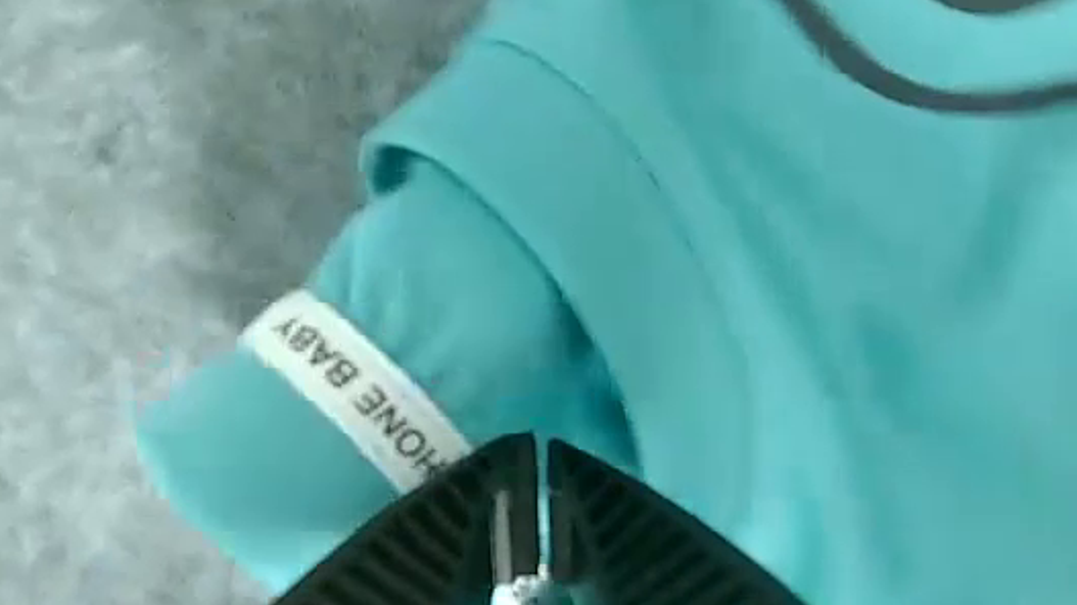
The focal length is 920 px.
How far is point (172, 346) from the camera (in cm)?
16.4
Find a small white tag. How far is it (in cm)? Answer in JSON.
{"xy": [301, 338], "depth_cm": 13.3}
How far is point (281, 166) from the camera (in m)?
0.153
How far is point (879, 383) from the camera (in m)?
0.154
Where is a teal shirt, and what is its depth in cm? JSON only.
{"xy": [851, 113], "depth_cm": 14.7}
